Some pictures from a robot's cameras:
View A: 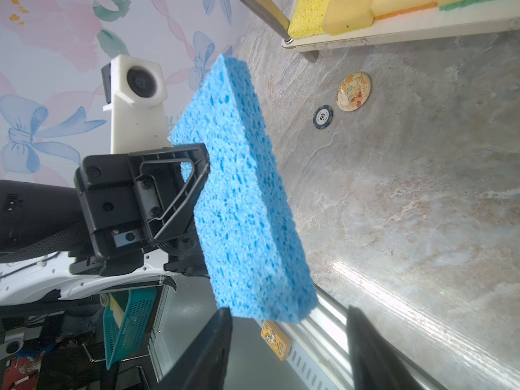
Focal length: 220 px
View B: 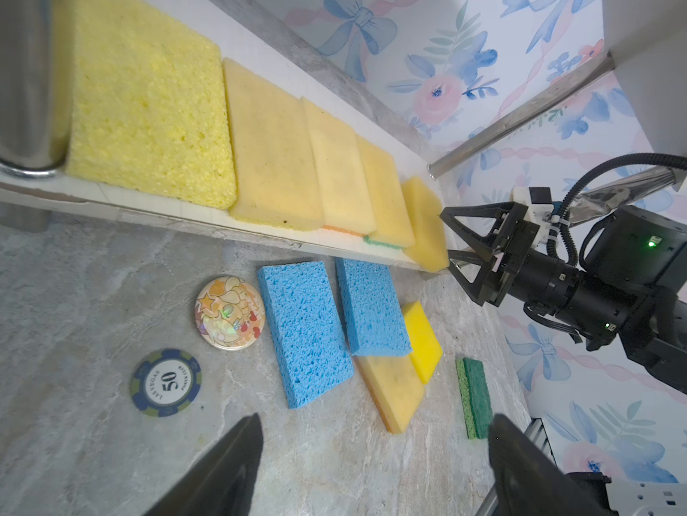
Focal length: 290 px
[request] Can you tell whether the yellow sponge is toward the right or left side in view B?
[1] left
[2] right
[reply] 1
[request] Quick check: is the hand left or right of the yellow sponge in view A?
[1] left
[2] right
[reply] 1
